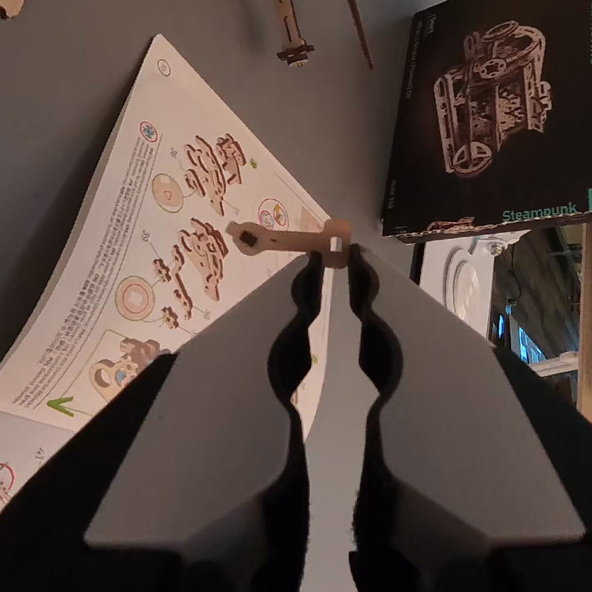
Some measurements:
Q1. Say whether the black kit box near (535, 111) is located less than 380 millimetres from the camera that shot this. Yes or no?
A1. Yes

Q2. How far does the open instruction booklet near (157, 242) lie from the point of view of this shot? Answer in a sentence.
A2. The camera is 187 millimetres from the open instruction booklet near (157, 242).

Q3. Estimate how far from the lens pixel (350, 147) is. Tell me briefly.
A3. 317 millimetres, roughly.

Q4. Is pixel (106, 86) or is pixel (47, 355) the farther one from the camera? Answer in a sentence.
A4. Pixel (106, 86) lies farther out.

